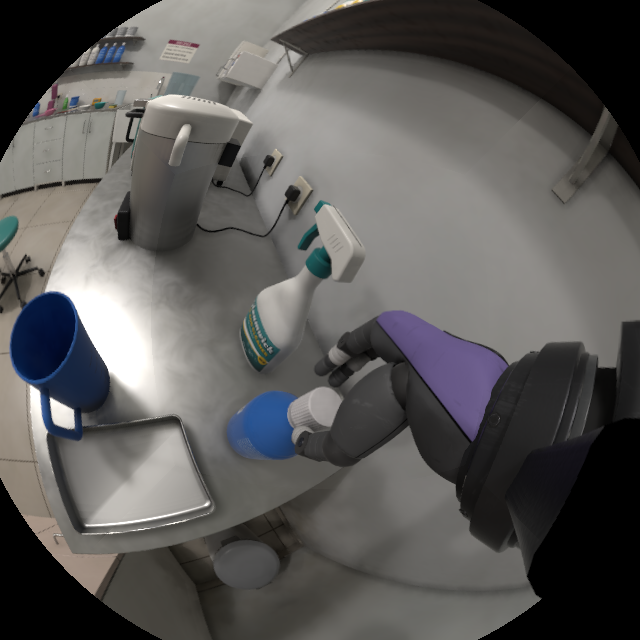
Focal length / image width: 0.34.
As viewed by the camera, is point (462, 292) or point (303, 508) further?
point (303, 508)

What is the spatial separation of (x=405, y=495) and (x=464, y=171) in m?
0.592

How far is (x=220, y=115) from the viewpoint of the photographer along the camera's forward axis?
7.78 inches

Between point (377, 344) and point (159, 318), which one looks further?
point (159, 318)

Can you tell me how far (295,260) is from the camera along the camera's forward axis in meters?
0.521

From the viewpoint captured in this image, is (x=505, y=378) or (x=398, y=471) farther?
(x=398, y=471)

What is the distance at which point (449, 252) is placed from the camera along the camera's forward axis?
25.8 cm

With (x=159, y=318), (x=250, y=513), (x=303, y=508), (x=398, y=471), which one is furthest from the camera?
(x=303, y=508)

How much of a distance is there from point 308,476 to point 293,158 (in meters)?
0.768

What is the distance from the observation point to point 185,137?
0.157m

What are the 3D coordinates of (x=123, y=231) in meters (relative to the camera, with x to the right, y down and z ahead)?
(-0.407, -0.183, 0.285)

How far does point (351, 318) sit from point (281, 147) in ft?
2.050

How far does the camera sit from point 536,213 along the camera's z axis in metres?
0.150

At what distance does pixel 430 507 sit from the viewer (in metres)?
0.269

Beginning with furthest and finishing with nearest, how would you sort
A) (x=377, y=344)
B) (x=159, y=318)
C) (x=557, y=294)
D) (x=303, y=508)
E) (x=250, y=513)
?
(x=303, y=508) > (x=159, y=318) > (x=250, y=513) > (x=557, y=294) > (x=377, y=344)

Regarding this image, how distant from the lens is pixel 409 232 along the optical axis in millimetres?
301

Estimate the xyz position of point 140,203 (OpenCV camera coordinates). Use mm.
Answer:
(-327, -212, 253)

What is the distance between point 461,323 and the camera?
0.837 ft

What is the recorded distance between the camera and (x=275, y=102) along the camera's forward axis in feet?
1.927

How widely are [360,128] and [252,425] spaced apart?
56.2cm

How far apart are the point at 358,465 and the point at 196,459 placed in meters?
0.349

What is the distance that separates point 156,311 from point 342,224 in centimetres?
32.7

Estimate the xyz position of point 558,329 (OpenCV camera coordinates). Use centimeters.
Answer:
(29.7, 1.2, 14.7)
